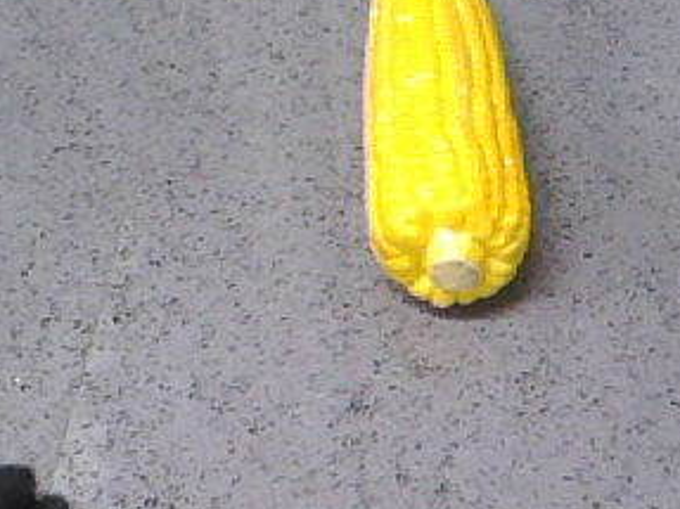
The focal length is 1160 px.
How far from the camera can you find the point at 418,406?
1.124ft

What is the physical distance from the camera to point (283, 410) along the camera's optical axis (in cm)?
34.4

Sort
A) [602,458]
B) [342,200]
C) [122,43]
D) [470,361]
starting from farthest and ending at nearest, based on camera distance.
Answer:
[122,43] → [342,200] → [470,361] → [602,458]

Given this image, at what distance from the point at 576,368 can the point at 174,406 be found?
0.120 m

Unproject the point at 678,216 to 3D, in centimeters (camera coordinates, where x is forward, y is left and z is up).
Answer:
(38.7, -11.3, 1.3)

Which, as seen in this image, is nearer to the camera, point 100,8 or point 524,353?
point 524,353

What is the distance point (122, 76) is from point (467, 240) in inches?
6.93

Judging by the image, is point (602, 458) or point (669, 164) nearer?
point (602, 458)

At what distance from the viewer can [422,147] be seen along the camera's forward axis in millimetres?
348

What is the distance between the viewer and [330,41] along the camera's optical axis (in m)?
0.457

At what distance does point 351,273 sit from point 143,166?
0.297 feet

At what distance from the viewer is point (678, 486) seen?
0.322 metres

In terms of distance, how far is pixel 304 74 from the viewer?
445 mm

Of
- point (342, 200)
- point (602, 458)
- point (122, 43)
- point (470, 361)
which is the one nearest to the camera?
point (602, 458)

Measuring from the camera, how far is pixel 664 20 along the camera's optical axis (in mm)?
456

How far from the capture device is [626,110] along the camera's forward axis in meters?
0.423

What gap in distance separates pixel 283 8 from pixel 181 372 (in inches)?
7.13

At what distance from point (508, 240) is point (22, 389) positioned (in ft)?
0.498

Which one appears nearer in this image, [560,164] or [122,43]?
[560,164]

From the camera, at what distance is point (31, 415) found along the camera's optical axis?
348mm

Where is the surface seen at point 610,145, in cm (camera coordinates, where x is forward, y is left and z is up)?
(41.1, -9.6, 3.9)

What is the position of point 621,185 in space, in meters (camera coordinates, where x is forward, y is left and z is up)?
(0.398, -0.097, 0.024)

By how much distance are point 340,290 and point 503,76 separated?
0.291 ft
